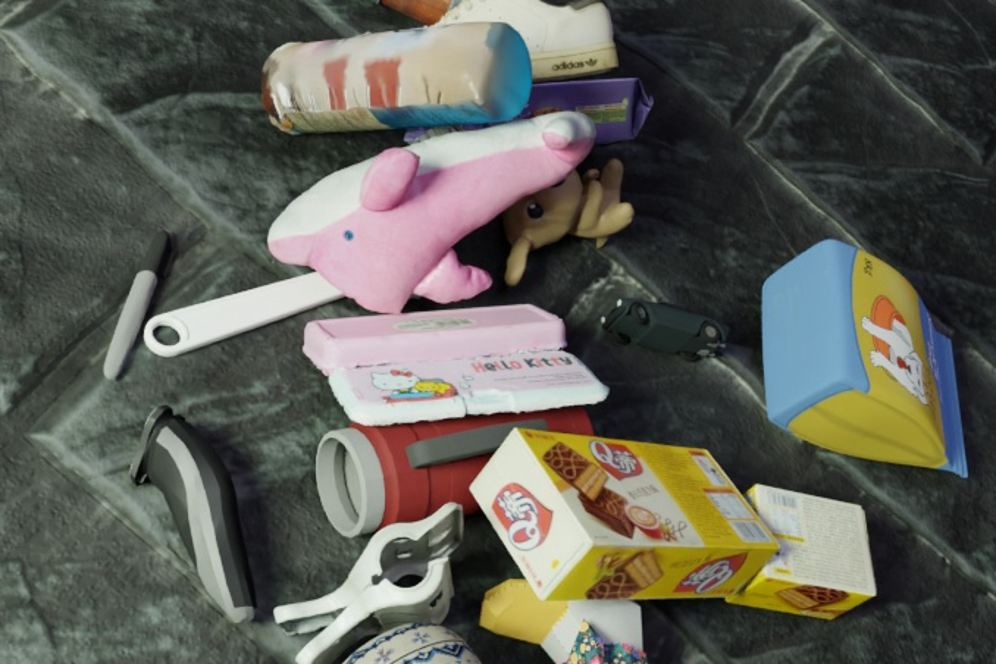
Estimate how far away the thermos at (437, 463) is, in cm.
98.6
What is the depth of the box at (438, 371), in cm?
101.0
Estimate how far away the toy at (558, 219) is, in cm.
114.8
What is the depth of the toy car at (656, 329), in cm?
116.2
